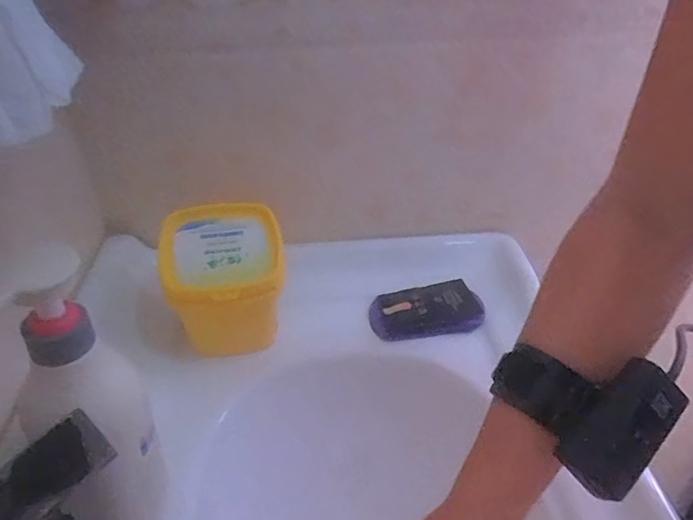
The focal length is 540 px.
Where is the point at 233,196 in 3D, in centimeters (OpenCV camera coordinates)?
(-13.5, -7.6, 63.9)

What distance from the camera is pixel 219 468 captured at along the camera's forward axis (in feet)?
1.537

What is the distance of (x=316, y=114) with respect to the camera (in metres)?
0.577

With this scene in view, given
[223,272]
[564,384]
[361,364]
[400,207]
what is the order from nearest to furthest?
[564,384] → [223,272] → [361,364] → [400,207]

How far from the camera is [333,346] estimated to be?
57.4 centimetres

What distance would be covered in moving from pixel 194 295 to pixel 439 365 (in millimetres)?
261

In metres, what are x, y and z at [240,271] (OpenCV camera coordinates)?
(-0.098, 0.011, 0.495)

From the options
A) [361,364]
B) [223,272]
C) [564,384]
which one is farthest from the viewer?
[361,364]

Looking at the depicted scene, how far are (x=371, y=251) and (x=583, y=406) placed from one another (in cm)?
38.9

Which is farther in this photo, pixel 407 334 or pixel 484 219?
pixel 484 219

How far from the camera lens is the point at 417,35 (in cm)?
52.6

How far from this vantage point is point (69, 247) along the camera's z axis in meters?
0.598

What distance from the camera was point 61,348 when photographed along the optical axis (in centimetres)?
30.6

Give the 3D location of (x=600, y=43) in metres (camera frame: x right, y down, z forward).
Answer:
(0.263, -0.224, 0.554)

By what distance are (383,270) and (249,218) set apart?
18.2cm

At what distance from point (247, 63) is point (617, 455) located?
0.451 m

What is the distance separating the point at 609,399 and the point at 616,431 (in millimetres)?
17

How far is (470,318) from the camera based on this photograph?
0.588 meters

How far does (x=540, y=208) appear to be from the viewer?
658 millimetres

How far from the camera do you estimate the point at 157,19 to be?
0.503m

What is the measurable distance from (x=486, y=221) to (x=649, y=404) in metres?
0.411

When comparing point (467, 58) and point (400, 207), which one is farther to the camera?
point (400, 207)

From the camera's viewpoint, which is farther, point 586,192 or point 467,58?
point 586,192
